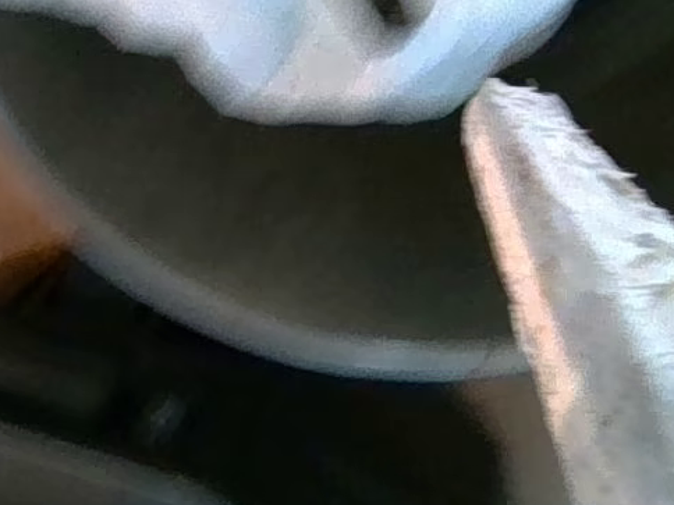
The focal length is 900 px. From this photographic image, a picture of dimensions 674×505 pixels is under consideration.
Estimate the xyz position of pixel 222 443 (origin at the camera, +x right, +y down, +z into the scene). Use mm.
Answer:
(-59, 95, 458)

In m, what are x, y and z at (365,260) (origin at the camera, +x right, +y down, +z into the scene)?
(0.007, 0.002, 0.287)

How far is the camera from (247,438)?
46.9 centimetres

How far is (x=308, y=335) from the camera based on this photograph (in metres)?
0.263

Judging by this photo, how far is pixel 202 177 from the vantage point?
0.942 ft

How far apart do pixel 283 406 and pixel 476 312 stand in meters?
0.259

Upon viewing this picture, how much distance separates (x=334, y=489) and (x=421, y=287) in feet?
0.756

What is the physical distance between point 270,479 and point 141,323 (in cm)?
12.4

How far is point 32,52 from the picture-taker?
24.2 centimetres

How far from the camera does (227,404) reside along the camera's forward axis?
19.03 inches

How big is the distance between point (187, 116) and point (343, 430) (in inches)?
10.84

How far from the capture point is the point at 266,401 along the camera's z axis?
1.651ft

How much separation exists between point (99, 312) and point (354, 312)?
0.988ft

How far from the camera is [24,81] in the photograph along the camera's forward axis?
239mm

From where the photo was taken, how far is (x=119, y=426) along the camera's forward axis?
1.462ft

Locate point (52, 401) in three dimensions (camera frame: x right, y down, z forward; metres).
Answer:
(-0.146, 0.078, 0.452)

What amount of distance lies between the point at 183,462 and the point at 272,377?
9.7 cm

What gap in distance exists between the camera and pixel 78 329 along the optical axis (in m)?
0.503
